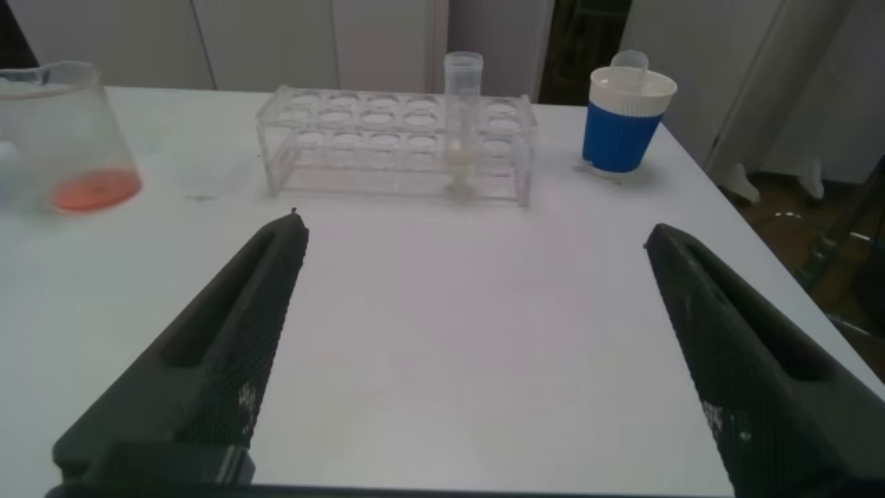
**Question:** Across, is the blue paper cup bigger than 5 inches? Answer yes or no.
**Answer:** No

**Question:** What's the range from the camera to the blue paper cup? Roughly is fine. Answer in a sentence.
**Answer:** The distance from the camera to the blue paper cup is 16 inches.

